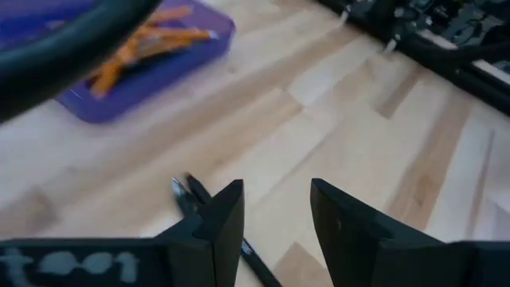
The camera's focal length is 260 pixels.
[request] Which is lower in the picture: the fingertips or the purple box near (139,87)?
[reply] In the picture, the fingertips appear lower than the purple box near (139,87).
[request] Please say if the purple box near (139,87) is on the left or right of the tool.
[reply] From what I can see, left.
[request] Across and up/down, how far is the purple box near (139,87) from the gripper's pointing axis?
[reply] Shift 0.127 m left and 0.023 m up.
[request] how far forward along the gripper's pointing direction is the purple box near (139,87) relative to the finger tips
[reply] Around 0.163 m forward.
